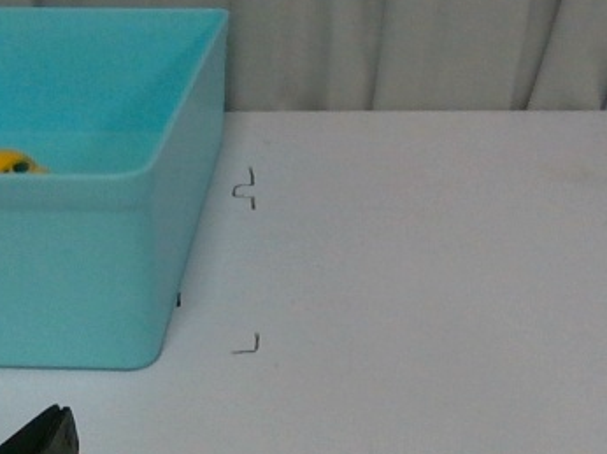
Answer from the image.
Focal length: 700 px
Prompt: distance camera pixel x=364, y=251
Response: 45.6 cm from the camera.

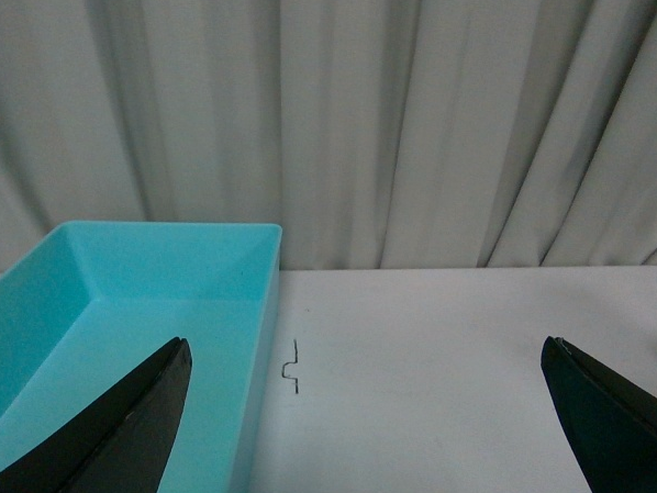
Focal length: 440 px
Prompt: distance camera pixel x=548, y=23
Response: 42.3 cm from the camera.

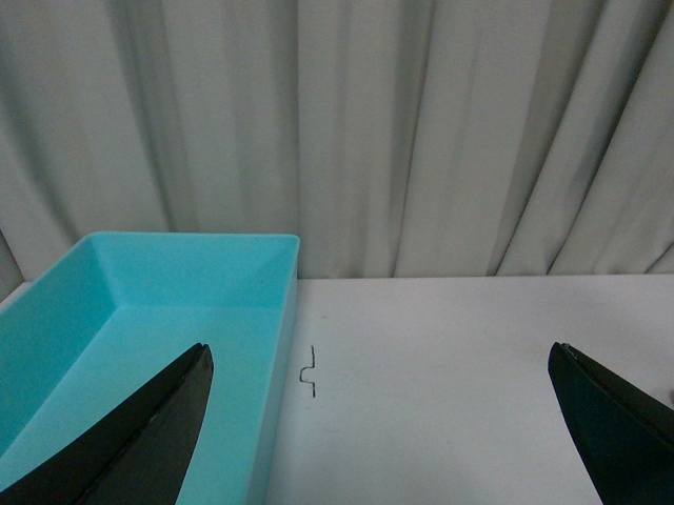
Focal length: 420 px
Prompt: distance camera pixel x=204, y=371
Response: 9.6 cm from the camera.

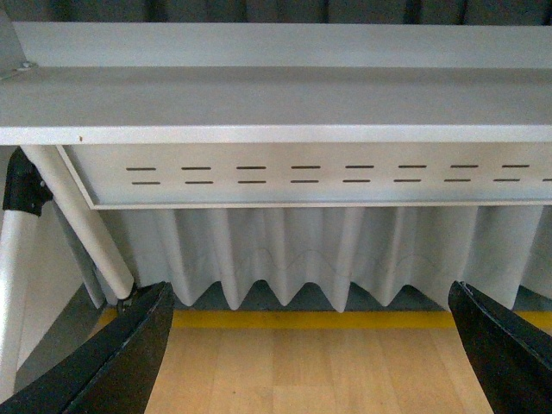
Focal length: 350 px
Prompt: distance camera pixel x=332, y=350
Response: 73.0 cm from the camera.

